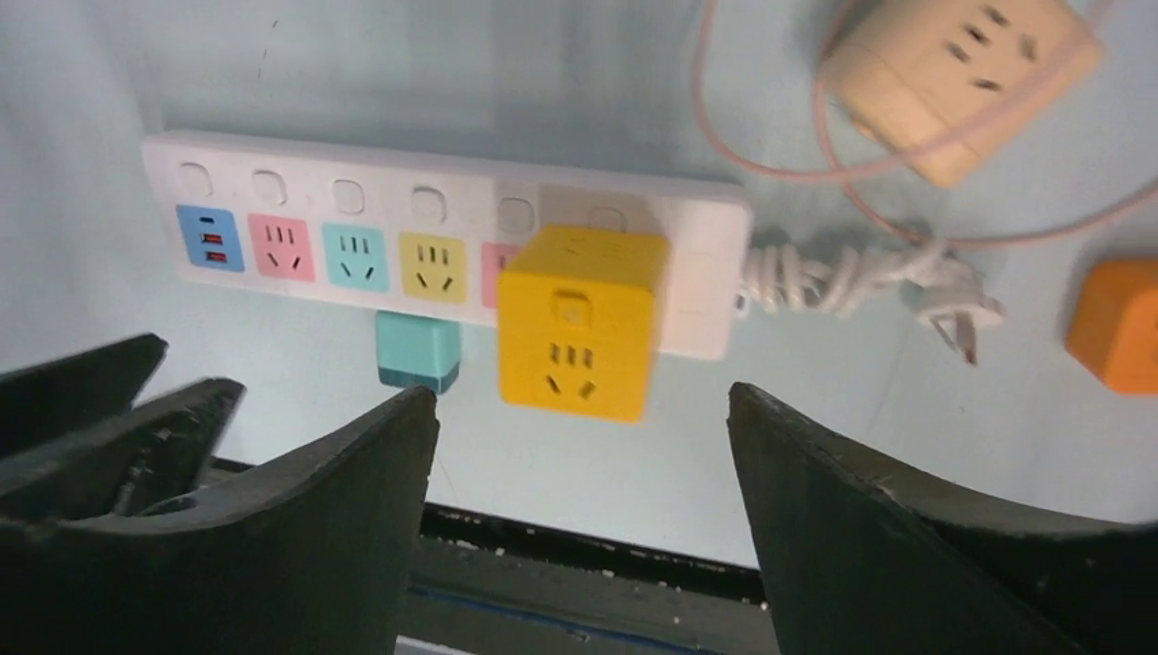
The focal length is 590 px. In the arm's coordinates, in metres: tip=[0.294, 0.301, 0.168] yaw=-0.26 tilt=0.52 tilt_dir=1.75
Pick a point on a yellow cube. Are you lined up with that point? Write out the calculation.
Yellow cube: pixel (581, 283)
Spot straight below the gripper: (626, 303)
Offset right in the picture ≈ -0.016 m
Offset up in the picture ≈ 0.006 m
Picture right, in the arm's axes = (cos(yaw), sin(yaw)) = (cos(-0.26), sin(-0.26)) = (0.966, -0.257)
Picture up, in the arm's axes = (-sin(yaw), cos(yaw)) = (0.257, 0.966)
Move = offset right × picture right + offset up × picture up = -0.016 × (0.966, -0.257) + 0.006 × (0.257, 0.966) = (-0.014, 0.010) m
Goal = tip + move = (0.294, 0.301) + (-0.014, 0.010) = (0.280, 0.311) m
Distance to move = √((-0.014)² + 0.010²) = 0.017 m
Lined up (within 0.02 m)? 0.017 < 0.02, so yes
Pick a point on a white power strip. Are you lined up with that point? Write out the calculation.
White power strip: pixel (299, 219)
Spot straight below the gripper: (626, 303)
Offset right in the picture ≈ -0.173 m
Offset up in the picture ≈ 0.009 m
Picture right, in the arm's axes = (cos(yaw), sin(yaw)) = (cos(-0.26), sin(-0.26)) = (0.966, -0.257)
Picture up, in the arm's axes = (-sin(yaw), cos(yaw)) = (0.257, 0.966)
Move = offset right × picture right + offset up × picture up = -0.173 × (0.966, -0.257) + 0.009 × (0.257, 0.966) = (-0.165, 0.053) m
Goal = tip + move = (0.294, 0.301) + (-0.165, 0.053) = (0.129, 0.354) m
Distance to move = √((-0.165)² + 0.053²) = 0.173 m
Lined up (within 0.02 m)? 0.173 ≥ 0.02, so no
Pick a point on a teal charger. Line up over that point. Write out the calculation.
Teal charger: pixel (419, 341)
Spot straight below the gripper: (626, 303)
Offset right in the picture ≈ -0.120 m
Offset up in the picture ≈ -0.057 m
Picture right, in the arm's axes = (cos(yaw), sin(yaw)) = (cos(-0.26), sin(-0.26)) = (0.966, -0.257)
Picture up, in the arm's axes = (-sin(yaw), cos(yaw)) = (0.257, 0.966)
Move = offset right × picture right + offset up × picture up = -0.120 × (0.966, -0.257) + (-0.057) × (0.257, 0.966) = (-0.131, -0.024) m
Goal = tip + move = (0.294, 0.301) + (-0.131, -0.024) = (0.163, 0.277) m
Distance to move = √((-0.131)² + (-0.024)²) = 0.133 m
Lined up before moving (within 0.02 m)? 0.133 ≥ 0.02, so no
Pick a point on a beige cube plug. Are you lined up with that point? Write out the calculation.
Beige cube plug: pixel (934, 57)
Spot straight below the gripper: (626, 303)
Offset right in the picture ≈ 0.090 m
Offset up in the picture ≈ 0.080 m
Picture right, in the arm's axes = (cos(yaw), sin(yaw)) = (cos(-0.26), sin(-0.26)) = (0.966, -0.257)
Picture up, in the arm's axes = (-sin(yaw), cos(yaw)) = (0.257, 0.966)
Move = offset right × picture right + offset up × picture up = 0.090 × (0.966, -0.257) + 0.080 × (0.257, 0.966) = (0.107, 0.054) m
Goal = tip + move = (0.294, 0.301) + (0.107, 0.054) = (0.401, 0.355) m
Distance to move = √(0.107² + 0.054²) = 0.120 m
Lined up (within 0.02 m)? 0.120 ≥ 0.02, so no
